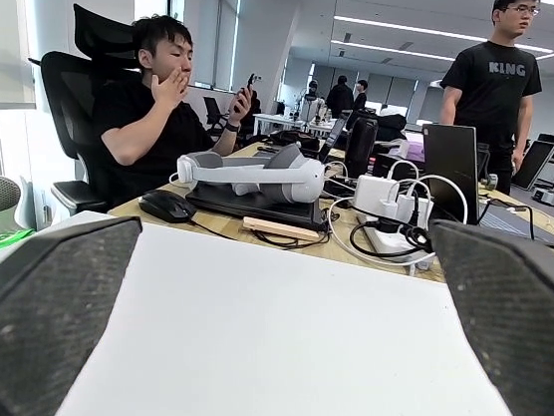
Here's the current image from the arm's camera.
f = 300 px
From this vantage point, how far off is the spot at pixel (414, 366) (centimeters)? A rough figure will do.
Approximately 27cm.
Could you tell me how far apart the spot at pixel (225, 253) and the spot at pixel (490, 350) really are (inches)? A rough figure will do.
It's about 15in.
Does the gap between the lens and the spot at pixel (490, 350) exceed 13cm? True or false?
False
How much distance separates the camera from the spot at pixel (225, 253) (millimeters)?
I'd estimate 413mm.
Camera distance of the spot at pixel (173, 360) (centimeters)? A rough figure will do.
About 24cm from the camera.
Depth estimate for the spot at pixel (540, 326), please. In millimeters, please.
Its depth is about 52mm.
